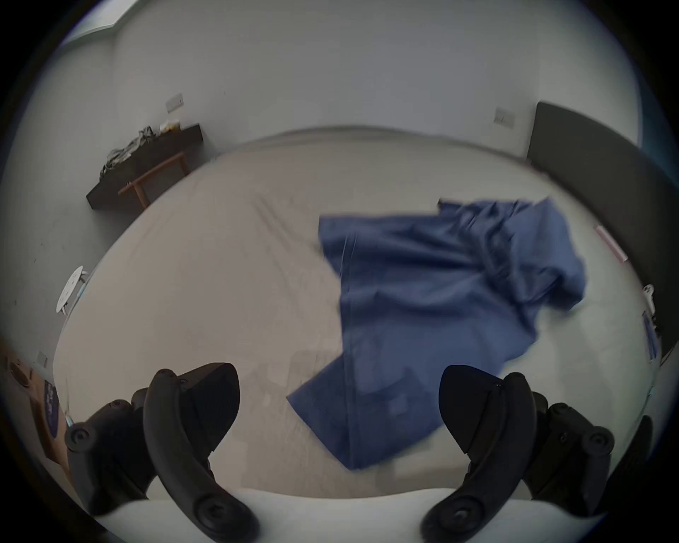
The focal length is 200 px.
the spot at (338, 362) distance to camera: 0.154 m
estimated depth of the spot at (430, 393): 0.124 m
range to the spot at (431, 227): 0.251 m
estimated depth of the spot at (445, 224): 0.260 m
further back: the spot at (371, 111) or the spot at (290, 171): The spot at (371, 111)
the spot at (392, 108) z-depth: 0.860 m
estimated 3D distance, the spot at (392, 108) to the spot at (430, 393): 1.274 m
